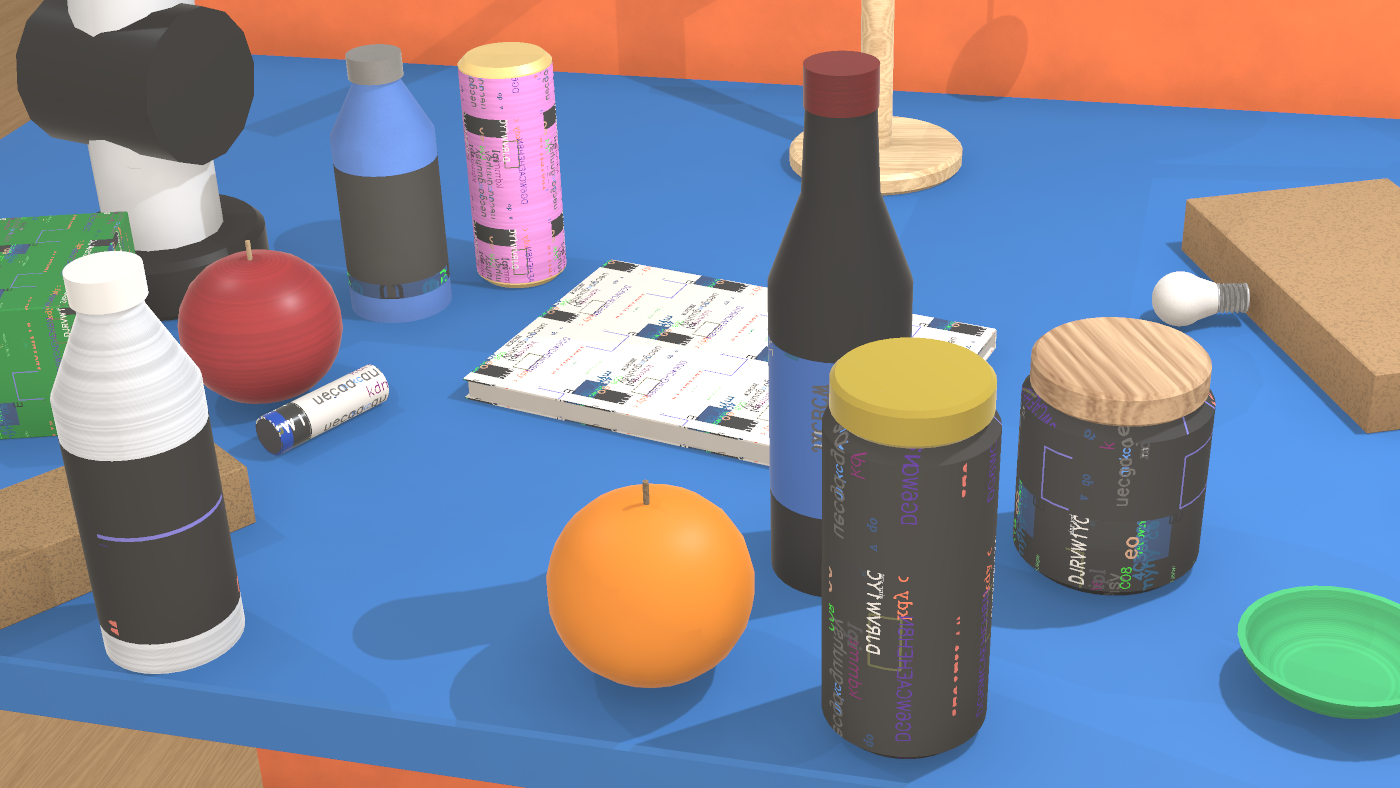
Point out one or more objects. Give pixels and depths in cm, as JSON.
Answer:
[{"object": "battery", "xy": [322, 409], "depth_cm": 94.7}, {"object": "box", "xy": [1316, 282], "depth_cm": 100.1}]

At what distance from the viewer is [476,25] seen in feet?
4.72

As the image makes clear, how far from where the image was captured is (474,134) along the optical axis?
3.479 ft

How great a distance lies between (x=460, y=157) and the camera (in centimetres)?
128.8

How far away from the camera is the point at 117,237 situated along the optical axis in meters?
1.01

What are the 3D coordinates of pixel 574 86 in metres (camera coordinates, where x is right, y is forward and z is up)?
(-0.094, 1.408, 0.229)

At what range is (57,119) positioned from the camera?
1051 mm

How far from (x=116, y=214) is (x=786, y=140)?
0.47m

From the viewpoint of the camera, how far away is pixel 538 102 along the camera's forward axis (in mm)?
1052

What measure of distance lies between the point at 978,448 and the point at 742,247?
1.640 ft

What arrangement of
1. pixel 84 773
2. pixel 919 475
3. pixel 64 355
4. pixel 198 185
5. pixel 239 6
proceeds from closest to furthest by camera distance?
pixel 919 475 → pixel 64 355 → pixel 198 185 → pixel 239 6 → pixel 84 773

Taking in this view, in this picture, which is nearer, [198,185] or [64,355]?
[64,355]

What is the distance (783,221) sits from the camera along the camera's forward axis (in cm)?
117.6

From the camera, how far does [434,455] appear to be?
93.6 cm

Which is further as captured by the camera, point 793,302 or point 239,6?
point 239,6

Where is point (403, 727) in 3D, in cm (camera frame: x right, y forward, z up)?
(-11.9, 75.8, -13.4)

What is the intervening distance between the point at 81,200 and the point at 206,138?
227 mm

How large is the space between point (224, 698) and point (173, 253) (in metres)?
0.38
